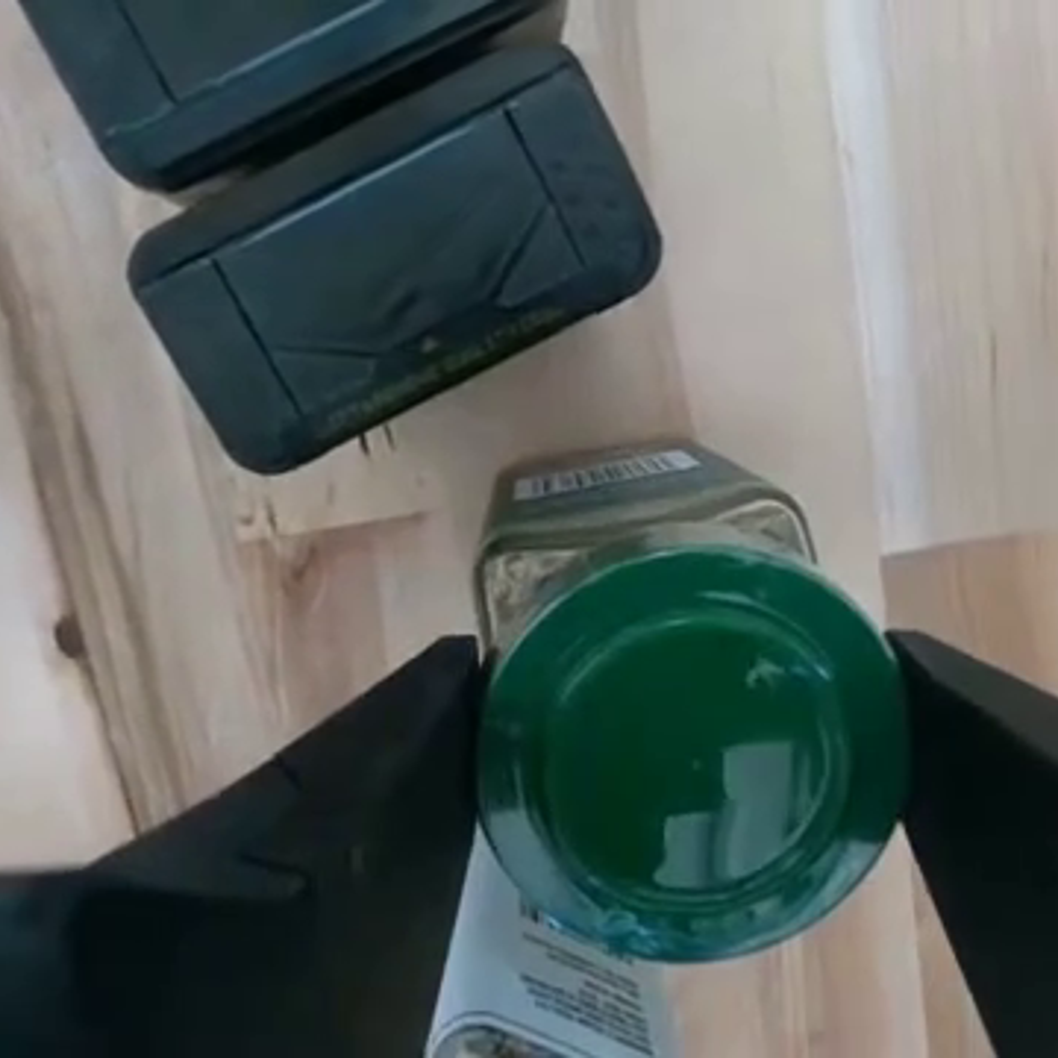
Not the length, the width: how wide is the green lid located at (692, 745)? 4.1 cm
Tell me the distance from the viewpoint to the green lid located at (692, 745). 9.1 cm
